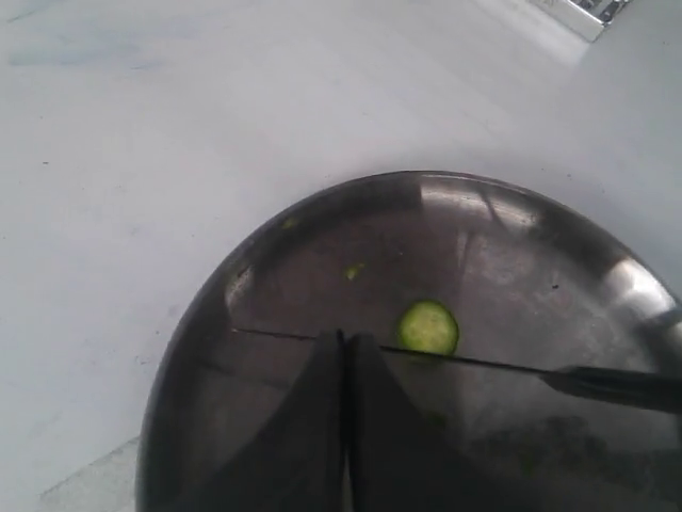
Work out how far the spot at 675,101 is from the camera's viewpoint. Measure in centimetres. ~35.5 centimetres
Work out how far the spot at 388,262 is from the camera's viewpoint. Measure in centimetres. ~26.0 centimetres
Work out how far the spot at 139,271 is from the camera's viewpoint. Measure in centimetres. ~26.0 centimetres
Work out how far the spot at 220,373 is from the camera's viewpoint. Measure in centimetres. ~22.4 centimetres
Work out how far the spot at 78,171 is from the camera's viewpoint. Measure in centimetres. ~28.2 centimetres
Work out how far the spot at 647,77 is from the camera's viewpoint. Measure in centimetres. ~36.4 centimetres
